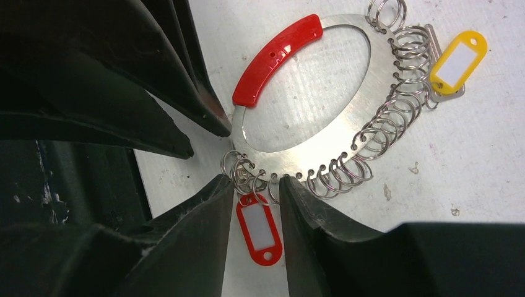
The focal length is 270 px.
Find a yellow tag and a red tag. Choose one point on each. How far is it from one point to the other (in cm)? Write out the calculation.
Yellow tag: at (458, 62), depth ≈ 17.6 cm
Red tag: at (254, 213), depth ≈ 18.0 cm
Difference across the image ≈ 16.9 cm
Depth difference = 18.0 - 17.6 = 0.4 cm
Distance = sqrt(difference across the image^2 + depth difference^2) = sqrt(16.9^2 + 0.4^2) = 16.9 cm
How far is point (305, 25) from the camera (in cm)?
18.4
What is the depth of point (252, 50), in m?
0.188
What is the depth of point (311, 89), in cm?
18.3
